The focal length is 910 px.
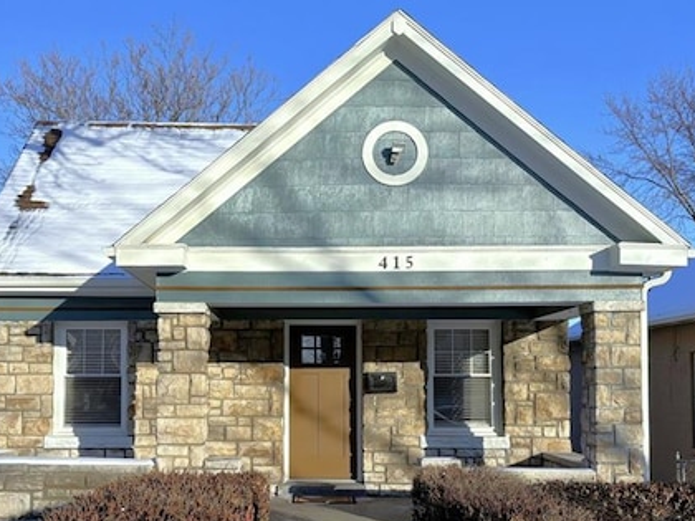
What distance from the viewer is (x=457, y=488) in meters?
6.56

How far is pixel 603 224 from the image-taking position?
10.1 meters

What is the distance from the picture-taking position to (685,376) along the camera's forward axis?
16.3 m

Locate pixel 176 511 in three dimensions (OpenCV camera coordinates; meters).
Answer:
(-1.03, 1.51, 5.41)

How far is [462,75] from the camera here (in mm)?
9936

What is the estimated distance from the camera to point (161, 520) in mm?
5154

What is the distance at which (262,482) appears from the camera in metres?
7.81

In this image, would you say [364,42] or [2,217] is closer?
[364,42]

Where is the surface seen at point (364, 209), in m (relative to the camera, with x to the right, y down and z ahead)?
(0.19, -0.57, 10.14)

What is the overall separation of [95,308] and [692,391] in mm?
10355

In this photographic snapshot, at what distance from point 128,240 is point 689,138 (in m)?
26.4

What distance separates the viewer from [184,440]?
9.79 metres

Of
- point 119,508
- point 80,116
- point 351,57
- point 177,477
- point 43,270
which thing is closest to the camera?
point 119,508

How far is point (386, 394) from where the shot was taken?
12.5m

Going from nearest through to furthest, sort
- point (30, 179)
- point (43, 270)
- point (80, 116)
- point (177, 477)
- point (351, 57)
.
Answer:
point (177, 477) → point (351, 57) → point (43, 270) → point (30, 179) → point (80, 116)

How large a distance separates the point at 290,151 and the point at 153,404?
4.13 metres

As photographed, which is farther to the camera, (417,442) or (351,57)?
(417,442)

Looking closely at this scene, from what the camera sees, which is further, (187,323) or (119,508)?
(187,323)

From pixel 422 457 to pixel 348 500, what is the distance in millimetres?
1412

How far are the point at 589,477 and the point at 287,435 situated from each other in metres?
4.36

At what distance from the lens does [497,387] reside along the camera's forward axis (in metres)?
12.7

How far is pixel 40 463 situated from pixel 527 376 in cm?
654

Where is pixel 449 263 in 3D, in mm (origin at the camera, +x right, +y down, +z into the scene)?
(1111, 37, 10006)
